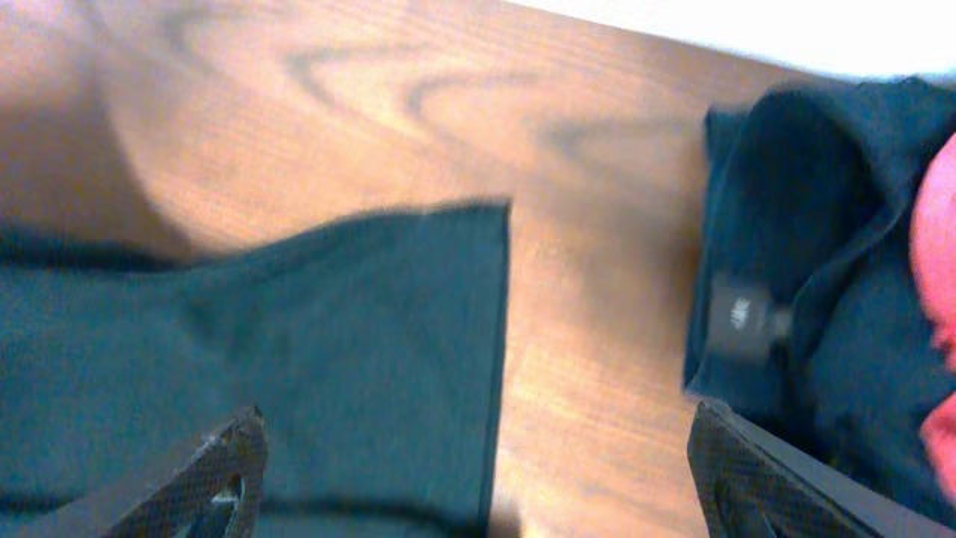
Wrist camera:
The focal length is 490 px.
> Should the gripper translate right or left in the image frame to increase separation from the cloth at [336, 328]?
right
> Based on the image, should the gripper go right or left to steer clear of the navy blue garment at [822, 156]?
left
> Vertically in the frame, which direction is the navy blue garment at [822, 156] from the cloth at [336, 328]: down or up?
up
